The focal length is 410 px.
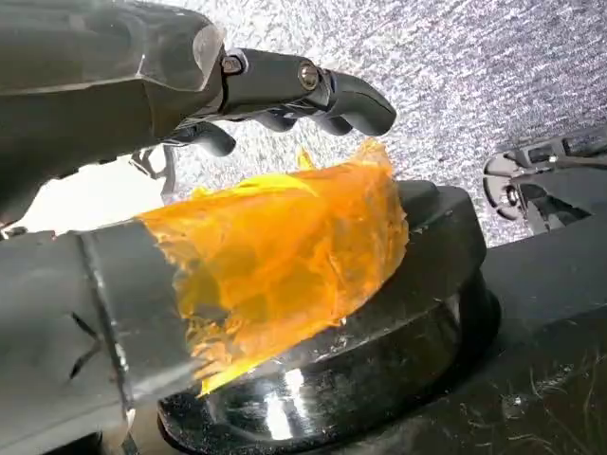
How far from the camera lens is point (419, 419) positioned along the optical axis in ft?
0.237

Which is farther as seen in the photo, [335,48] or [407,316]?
[335,48]

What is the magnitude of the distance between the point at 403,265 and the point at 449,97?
0.586 meters

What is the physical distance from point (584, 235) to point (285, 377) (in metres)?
0.129

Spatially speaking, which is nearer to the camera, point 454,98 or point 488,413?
point 488,413

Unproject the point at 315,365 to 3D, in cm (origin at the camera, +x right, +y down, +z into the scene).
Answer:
(0.2, 2.4, 7.0)

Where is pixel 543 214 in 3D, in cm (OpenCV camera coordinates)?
(15.7, -0.8, 28.0)

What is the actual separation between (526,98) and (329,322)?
22.02 inches

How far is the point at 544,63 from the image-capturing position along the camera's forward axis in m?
0.504

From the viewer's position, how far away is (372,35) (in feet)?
2.162

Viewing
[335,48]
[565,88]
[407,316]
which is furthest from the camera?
[335,48]

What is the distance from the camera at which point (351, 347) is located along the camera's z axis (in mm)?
70

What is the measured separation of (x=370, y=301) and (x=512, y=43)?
0.570m

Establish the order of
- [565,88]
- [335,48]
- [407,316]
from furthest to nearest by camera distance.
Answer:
[335,48], [565,88], [407,316]

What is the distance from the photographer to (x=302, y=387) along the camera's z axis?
0.071 metres

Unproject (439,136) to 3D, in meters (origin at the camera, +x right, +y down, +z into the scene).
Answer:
(0.199, -0.133, 0.620)

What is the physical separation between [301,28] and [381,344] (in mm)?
773

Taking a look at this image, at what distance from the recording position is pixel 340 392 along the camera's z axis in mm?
72

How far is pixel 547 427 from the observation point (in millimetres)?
78

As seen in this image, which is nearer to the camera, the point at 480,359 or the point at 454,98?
the point at 480,359

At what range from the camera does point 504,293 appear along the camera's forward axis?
111mm

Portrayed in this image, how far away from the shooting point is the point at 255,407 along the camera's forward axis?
0.239 feet

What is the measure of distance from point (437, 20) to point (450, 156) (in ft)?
0.623
